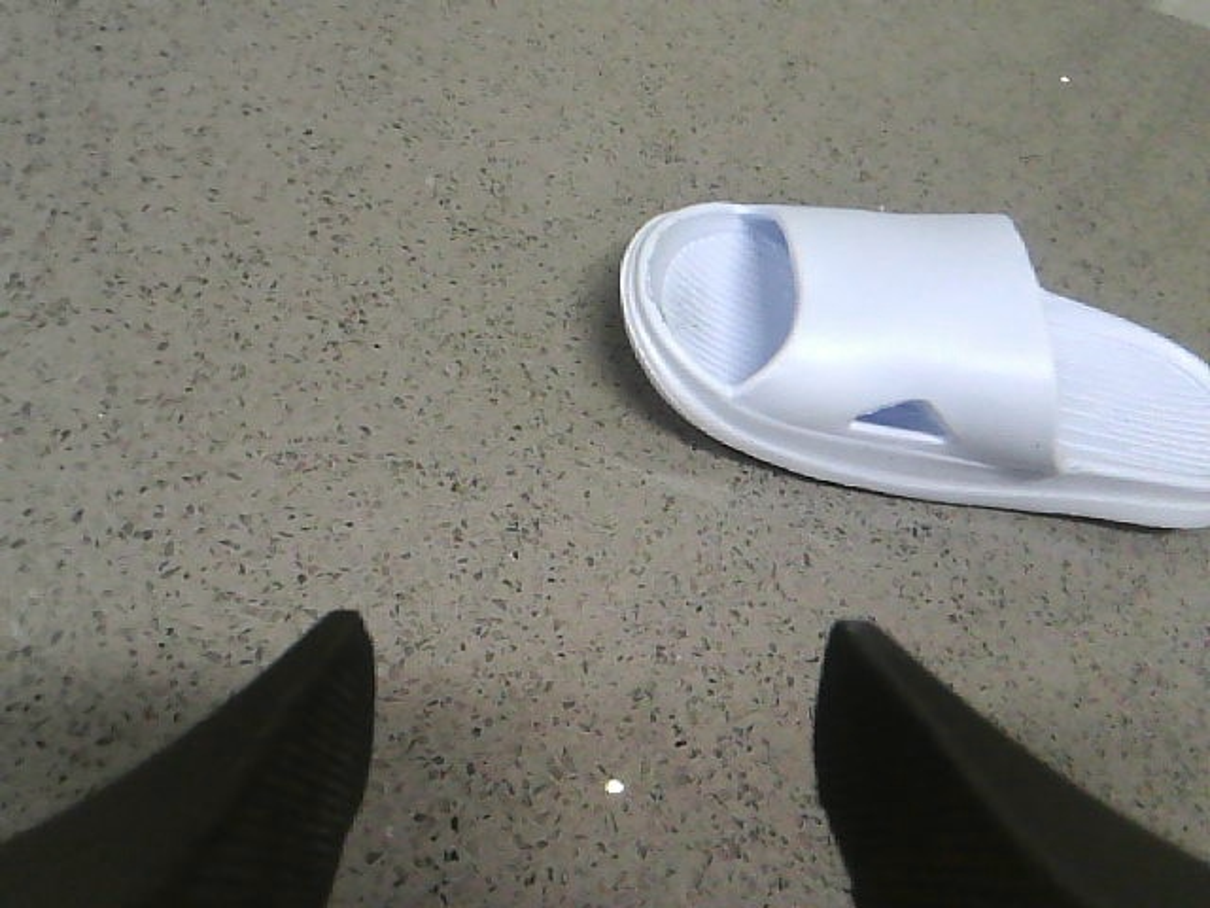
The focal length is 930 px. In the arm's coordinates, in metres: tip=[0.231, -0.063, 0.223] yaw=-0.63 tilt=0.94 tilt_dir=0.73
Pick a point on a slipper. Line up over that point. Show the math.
Slipper: at (880, 350)
Spot straight below the gripper: (436, 818)
Error right in the picture ≈ 0.104 m
Error up in the picture ≈ 0.124 m
Picture right, in the arm's axes = (cos(yaw), sin(yaw)) = (cos(-0.63), sin(-0.63)) = (0.808, -0.589)
Picture up, in the arm's axes = (-sin(yaw), cos(yaw)) = (0.589, 0.808)
Move = error right * picture right + error up * picture up = 0.104 * (0.808, -0.589) + 0.124 * (0.589, 0.808) = (0.157, 0.039) m
New position = tip + move = (0.231, -0.063) + (0.157, 0.039) = (0.388, -0.024) m
Length of the move = sqrt(0.157^2 + 0.039^2) = 0.162 m
Lined up before moving (within 0.02 m)? 0.162 >= 0.02, so no
